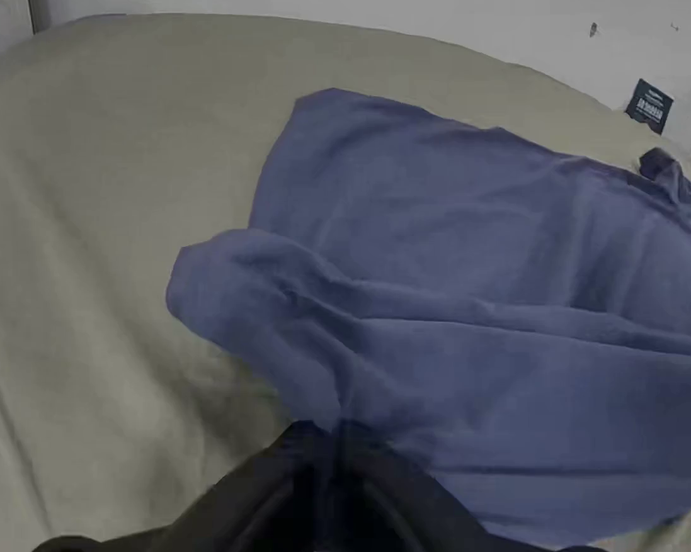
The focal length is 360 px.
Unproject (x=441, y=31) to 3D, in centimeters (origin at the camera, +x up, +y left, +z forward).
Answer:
(61.3, -24.6, 74.0)

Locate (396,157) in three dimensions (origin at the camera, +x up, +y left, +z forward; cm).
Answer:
(8.1, -3.5, 23.5)

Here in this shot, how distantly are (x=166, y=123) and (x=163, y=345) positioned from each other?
0.206 m

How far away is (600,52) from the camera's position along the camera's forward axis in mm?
696

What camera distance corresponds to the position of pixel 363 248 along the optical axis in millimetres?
191

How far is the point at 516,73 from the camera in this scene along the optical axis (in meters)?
0.653

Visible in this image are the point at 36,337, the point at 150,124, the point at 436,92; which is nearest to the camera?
the point at 36,337

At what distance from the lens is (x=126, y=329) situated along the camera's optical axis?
142 millimetres

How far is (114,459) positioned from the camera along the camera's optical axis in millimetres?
109

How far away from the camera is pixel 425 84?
0.421 meters

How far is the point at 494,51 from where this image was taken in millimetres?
758

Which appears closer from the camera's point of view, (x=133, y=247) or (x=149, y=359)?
(x=149, y=359)

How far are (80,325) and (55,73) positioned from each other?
18.57 inches

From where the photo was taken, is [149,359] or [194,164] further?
[194,164]

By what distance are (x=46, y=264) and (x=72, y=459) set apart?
0.364 ft

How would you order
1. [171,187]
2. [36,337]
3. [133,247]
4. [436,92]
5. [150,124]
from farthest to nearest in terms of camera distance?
[436,92] → [150,124] → [171,187] → [133,247] → [36,337]

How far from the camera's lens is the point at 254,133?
25.9 cm

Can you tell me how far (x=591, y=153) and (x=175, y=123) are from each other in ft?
1.627

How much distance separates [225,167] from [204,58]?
10.98 inches

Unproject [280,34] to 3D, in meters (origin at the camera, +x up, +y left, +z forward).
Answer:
(0.423, 0.110, 0.527)

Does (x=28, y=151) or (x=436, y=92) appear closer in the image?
(x=28, y=151)

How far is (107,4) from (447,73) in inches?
38.79

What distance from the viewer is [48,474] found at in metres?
0.095
